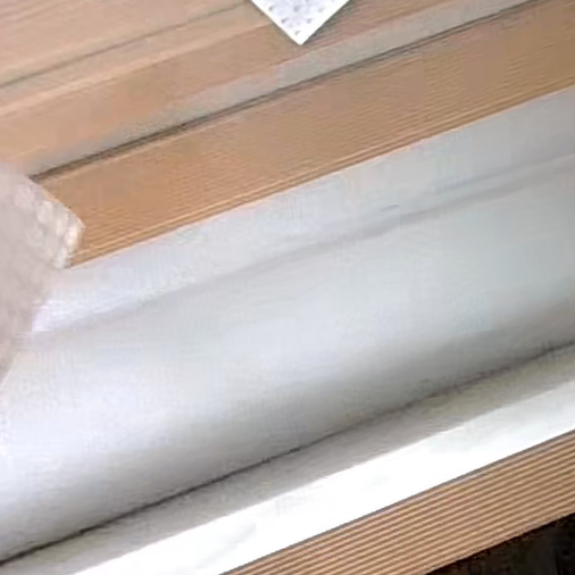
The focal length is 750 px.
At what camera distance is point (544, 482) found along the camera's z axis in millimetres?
407

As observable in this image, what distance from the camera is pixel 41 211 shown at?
32.4cm

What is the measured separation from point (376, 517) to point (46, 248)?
0.224m

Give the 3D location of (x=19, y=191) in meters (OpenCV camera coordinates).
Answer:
(-0.109, -0.039, 0.317)

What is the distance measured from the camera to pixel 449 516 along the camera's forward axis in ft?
1.339

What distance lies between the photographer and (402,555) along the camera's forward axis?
40.5cm

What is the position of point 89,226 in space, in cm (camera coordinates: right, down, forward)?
(-12.4, -3.8, 48.5)

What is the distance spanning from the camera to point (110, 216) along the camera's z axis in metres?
0.493

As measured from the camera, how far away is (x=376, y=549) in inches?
15.96

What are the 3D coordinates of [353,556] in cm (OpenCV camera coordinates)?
(3.7, 14.8, 40.5)

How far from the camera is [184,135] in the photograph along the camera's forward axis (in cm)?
49.7

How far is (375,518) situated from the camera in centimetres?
40.8

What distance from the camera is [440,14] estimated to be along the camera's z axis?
49.2 cm
